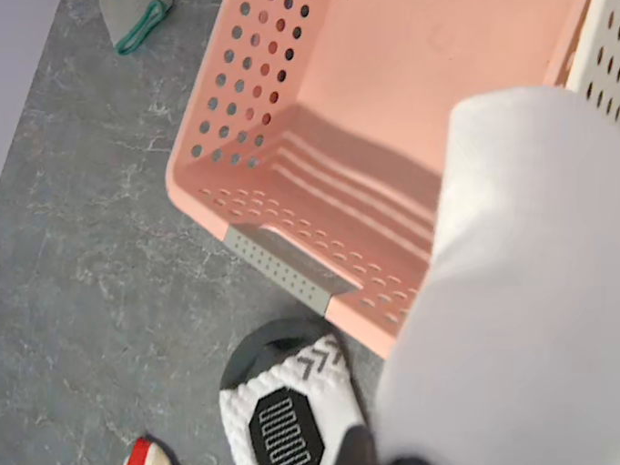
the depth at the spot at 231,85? 15.1 inches.
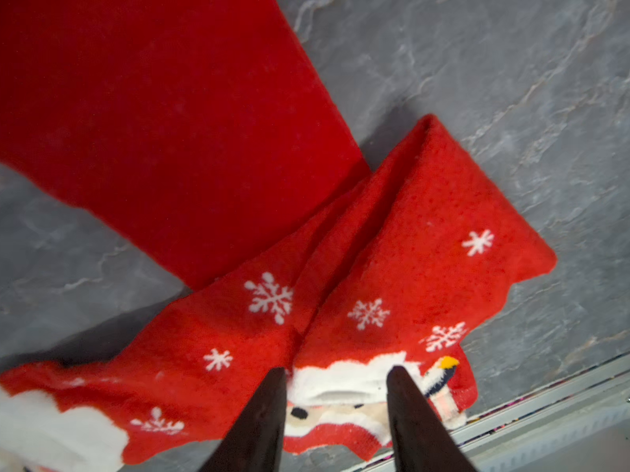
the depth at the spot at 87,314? 4.2 inches.
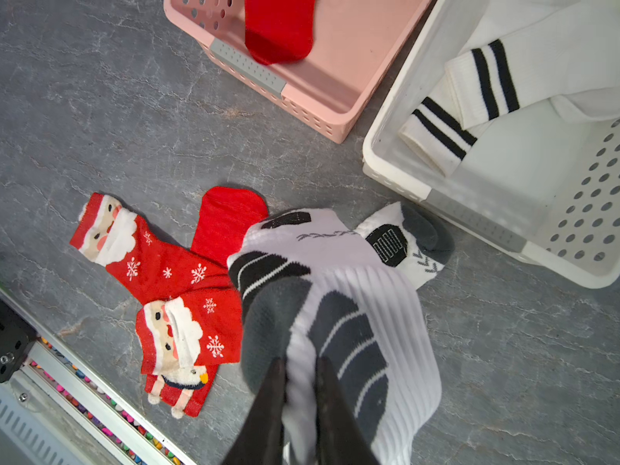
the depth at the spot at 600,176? 9.9 inches.
